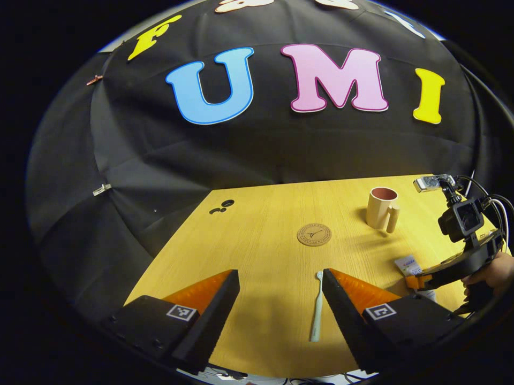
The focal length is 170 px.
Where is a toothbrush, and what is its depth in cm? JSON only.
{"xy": [317, 307], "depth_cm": 23.0}
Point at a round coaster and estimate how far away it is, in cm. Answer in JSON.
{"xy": [314, 234], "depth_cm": 41.4}
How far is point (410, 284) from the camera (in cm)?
20.5
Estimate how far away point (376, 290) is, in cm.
9.3
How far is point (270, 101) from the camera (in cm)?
48.4
